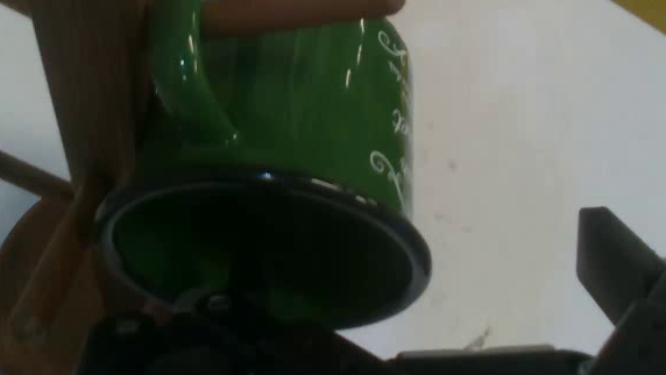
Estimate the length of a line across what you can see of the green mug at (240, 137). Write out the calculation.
Physical span: about 7.1 cm
Opposite edges: (148, 115), (410, 180)
Span in the image = sqrt((410 - 148)^2 + (180 - 115)^2) = 270 px
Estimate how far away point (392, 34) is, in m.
0.202
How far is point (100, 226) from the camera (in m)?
0.179
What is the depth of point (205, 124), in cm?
15.8
